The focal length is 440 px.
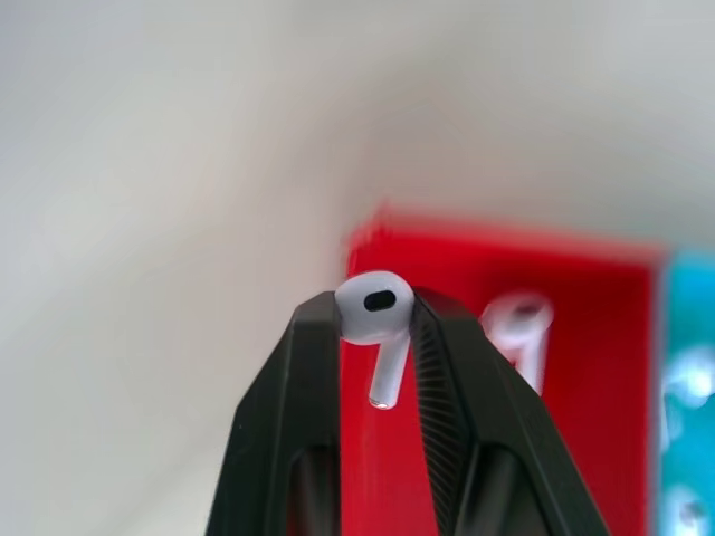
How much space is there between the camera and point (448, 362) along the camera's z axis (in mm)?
68

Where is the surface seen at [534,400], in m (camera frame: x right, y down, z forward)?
(0.027, 0.019, 0.064)

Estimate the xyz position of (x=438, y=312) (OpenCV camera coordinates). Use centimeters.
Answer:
(1.6, 0.8, 8.1)

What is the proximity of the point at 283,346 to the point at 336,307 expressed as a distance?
0.062ft

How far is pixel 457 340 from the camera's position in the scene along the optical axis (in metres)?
0.072

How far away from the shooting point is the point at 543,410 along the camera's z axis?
2.47 inches

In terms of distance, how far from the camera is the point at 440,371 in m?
0.070

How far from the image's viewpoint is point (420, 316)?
0.087 m

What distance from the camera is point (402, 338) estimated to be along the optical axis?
0.100 metres

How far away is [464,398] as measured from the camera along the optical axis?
0.204 feet

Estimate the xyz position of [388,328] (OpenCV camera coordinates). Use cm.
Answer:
(0.8, 1.3, 9.6)

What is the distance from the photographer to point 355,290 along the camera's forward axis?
0.313 ft

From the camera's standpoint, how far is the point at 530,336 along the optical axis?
12.0 cm
